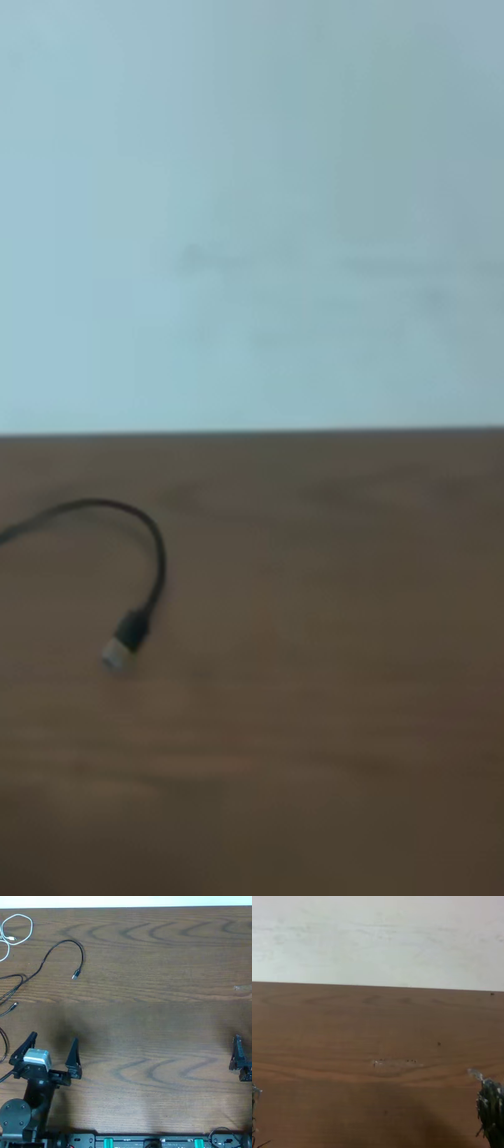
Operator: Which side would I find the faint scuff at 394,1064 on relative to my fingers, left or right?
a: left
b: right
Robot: b
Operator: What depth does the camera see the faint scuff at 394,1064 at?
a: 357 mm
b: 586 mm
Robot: a
